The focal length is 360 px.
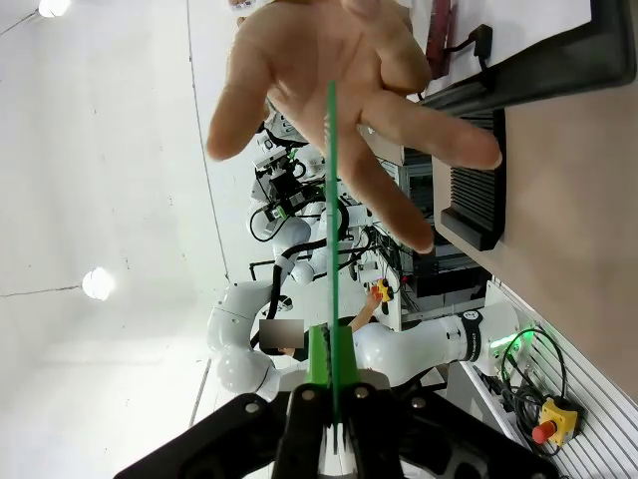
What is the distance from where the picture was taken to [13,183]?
413.5 centimetres

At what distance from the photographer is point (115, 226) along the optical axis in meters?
4.740

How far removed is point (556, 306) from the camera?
431mm

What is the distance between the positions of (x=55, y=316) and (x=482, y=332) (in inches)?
230.48

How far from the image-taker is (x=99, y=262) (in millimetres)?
4856

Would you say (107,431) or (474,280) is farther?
(107,431)

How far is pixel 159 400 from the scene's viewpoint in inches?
130.69

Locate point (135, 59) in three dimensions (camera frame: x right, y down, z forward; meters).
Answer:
(-2.608, -2.616, 4.104)

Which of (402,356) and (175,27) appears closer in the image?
(402,356)

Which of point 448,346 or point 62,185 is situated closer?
point 448,346

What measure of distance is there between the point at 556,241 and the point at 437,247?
1811 mm

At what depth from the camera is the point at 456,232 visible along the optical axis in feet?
2.202

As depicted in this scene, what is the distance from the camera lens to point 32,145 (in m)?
4.140

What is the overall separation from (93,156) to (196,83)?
1.871 m

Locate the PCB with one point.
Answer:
[331,200]

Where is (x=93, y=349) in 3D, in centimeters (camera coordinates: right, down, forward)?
(-308.2, 141.2, 404.8)

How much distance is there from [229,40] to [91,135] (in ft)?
7.923

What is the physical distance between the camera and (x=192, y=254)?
5083 mm
